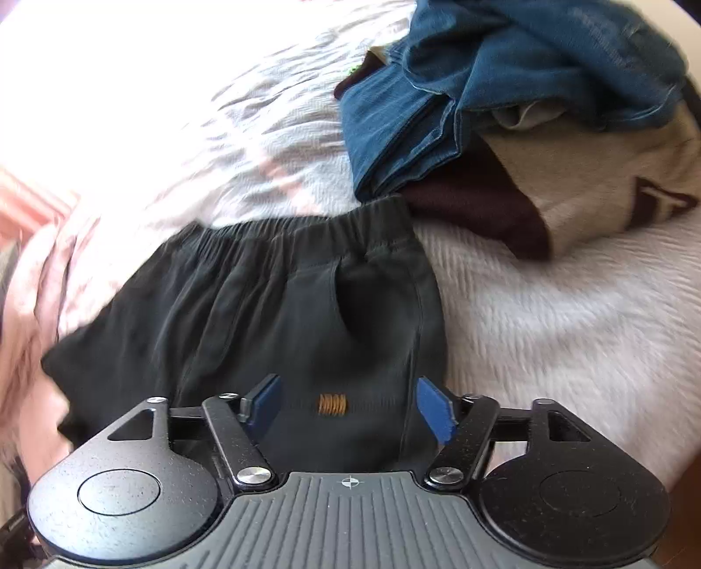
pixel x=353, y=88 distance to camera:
35.4 centimeters
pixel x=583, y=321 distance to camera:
17.7 centimeters
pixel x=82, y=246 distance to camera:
76.3 centimeters
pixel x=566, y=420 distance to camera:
7.3 centimeters
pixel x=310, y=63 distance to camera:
55.5 centimeters
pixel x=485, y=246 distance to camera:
24.5 centimeters
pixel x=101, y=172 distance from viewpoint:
101.4 centimeters
